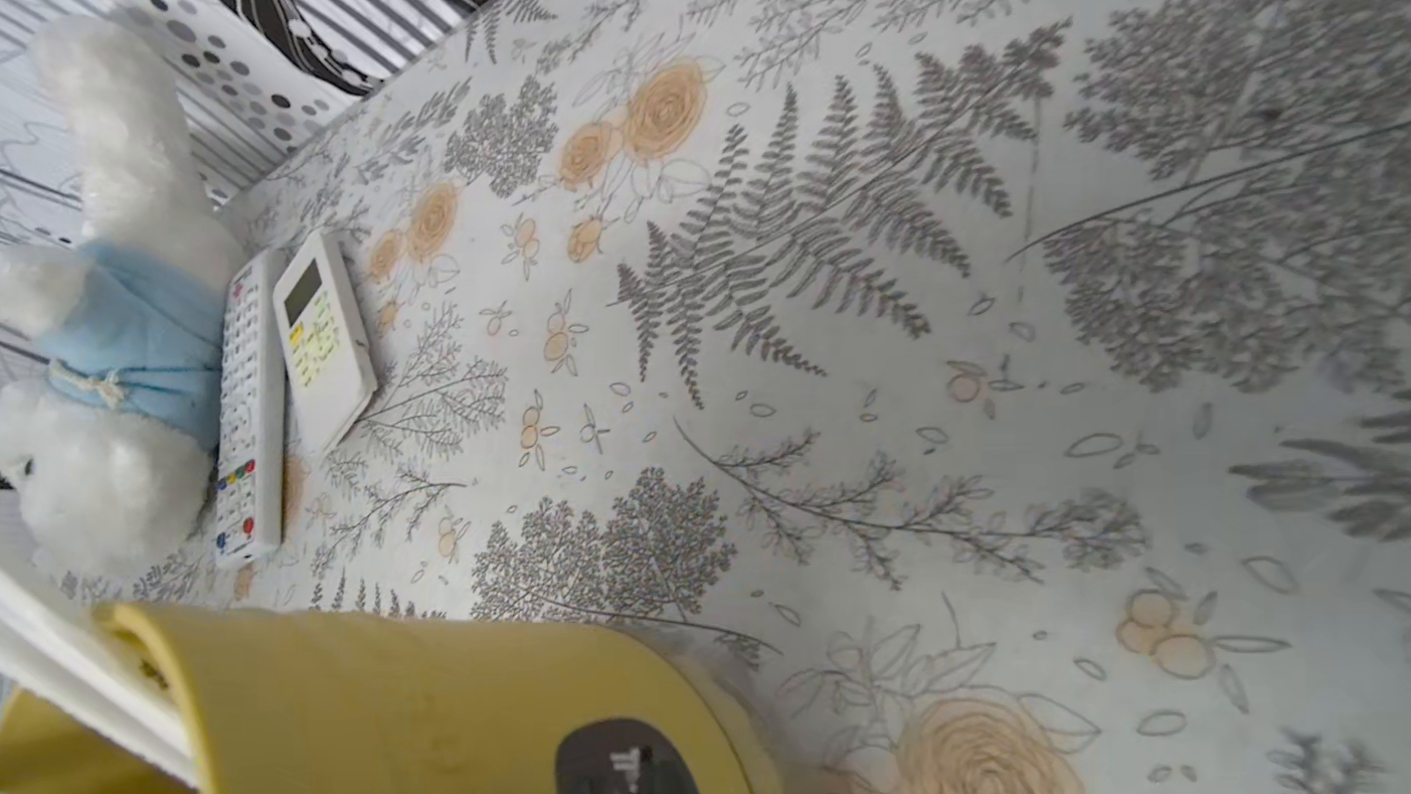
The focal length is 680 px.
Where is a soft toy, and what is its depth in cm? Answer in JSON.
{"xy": [103, 436], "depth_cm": 37.8}
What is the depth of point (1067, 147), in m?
0.18
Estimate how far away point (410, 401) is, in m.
0.33
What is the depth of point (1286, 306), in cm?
14.6
